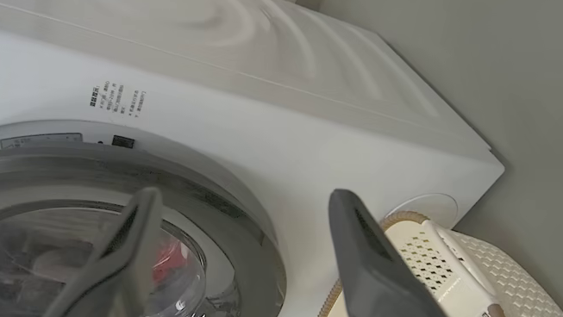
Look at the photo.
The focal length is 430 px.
nearer of the point at (303, 176) and the point at (321, 282) = point at (303, 176)
range to the point at (267, 5) (cm) = 75.2
the point at (90, 192)-the point at (490, 4) closer to camera = point at (90, 192)
lens-to-point at (47, 70) distance (cm) = 35.5
the point at (340, 132) depth from viewpoint (cm) = 46.5
the point at (321, 282) ↔ the point at (90, 192) distance (cm) = 36.4
spatial distance the point at (303, 176) to the point at (267, 5) (cm) = 39.2
